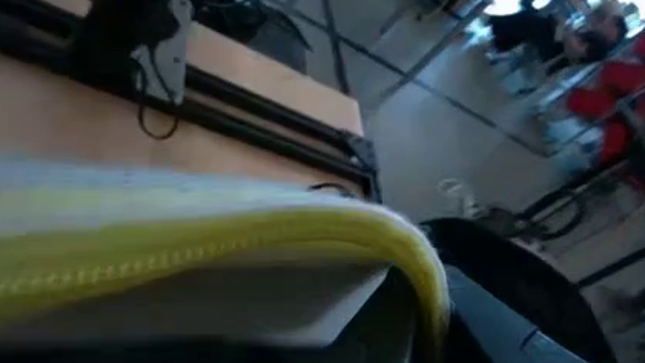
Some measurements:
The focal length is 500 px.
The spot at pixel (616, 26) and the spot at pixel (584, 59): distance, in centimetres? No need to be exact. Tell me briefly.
distance from the spot at pixel (616, 26) to the spot at pixel (584, 59) is roughly 26cm
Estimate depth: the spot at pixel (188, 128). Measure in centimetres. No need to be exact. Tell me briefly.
The distance from the camera to the spot at pixel (188, 128) is 57cm.
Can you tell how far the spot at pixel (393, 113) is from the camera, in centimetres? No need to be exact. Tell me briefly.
From where the picture was taken, the spot at pixel (393, 113) is about 256cm away.
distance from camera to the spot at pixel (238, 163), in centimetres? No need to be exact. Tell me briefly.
The camera sees the spot at pixel (238, 163) at a depth of 58cm.
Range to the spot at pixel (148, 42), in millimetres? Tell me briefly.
Measured from the camera, the spot at pixel (148, 42) is 523mm away.
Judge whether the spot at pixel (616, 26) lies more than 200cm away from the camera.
Yes
